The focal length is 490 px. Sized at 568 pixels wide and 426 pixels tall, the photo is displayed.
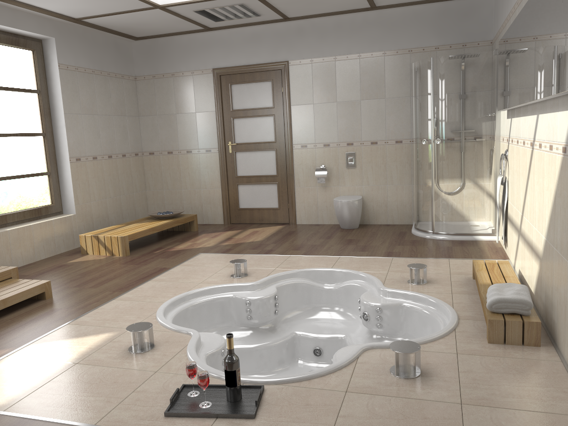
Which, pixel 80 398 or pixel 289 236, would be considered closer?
pixel 80 398

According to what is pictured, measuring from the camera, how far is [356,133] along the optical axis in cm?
621

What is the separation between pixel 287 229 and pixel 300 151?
105 centimetres

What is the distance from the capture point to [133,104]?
6.97m

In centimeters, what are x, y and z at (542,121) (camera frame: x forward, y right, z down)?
(294, 155, -55)

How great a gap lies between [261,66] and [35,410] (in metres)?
5.10

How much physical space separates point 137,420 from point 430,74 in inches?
172

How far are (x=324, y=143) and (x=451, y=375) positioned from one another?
171 inches

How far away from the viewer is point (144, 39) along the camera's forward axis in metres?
6.79

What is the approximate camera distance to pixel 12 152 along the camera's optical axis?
5.21 m

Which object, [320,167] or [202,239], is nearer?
[202,239]

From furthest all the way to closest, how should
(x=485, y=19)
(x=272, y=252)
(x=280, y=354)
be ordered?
(x=485, y=19) > (x=272, y=252) > (x=280, y=354)

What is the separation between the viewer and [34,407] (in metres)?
2.28

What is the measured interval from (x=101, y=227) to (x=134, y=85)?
212 cm

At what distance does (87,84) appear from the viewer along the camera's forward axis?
604 cm

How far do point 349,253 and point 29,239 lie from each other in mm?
3344

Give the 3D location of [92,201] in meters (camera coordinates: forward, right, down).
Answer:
(6.12, -2.38, -0.15)

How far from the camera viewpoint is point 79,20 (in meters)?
5.55

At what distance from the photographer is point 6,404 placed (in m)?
2.32

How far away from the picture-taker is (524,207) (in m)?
3.58

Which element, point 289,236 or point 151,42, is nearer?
point 289,236

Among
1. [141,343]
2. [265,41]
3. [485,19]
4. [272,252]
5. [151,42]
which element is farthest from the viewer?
[151,42]

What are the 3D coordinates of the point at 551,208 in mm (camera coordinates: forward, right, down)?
(2739, 1487, -23)
